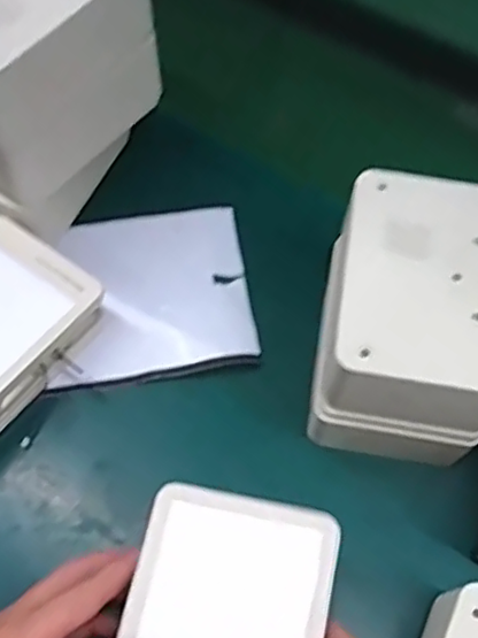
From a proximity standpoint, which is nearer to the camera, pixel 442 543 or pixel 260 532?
pixel 260 532

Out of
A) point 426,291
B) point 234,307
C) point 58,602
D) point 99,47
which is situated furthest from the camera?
point 234,307

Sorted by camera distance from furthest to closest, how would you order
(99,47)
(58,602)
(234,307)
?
(234,307) > (99,47) > (58,602)

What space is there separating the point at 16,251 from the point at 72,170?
0.067 m

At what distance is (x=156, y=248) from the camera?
52.9 cm

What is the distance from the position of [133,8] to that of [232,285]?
19.1 centimetres

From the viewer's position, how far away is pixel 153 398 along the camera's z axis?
0.474 meters

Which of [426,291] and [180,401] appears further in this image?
[180,401]

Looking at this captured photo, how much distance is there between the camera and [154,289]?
51.2 centimetres

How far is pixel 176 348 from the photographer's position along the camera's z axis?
487 mm

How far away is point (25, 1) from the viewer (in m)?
0.411

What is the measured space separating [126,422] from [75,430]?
0.110 feet

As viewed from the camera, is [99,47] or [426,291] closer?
[426,291]

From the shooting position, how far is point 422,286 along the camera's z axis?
39.8 centimetres

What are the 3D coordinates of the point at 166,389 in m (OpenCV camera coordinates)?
(-0.049, 0.048, 0.478)

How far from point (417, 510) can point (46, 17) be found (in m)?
0.369

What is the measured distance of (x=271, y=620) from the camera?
351 mm

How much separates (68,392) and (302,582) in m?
0.209

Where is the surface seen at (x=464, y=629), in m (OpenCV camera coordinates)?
(0.119, 0.164, 0.361)

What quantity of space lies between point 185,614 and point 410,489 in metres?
0.177

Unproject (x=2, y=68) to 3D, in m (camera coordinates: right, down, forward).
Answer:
(-0.128, -0.135, 0.395)

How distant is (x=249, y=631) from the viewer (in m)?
0.350

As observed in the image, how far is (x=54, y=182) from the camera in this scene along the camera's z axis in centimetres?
48.2
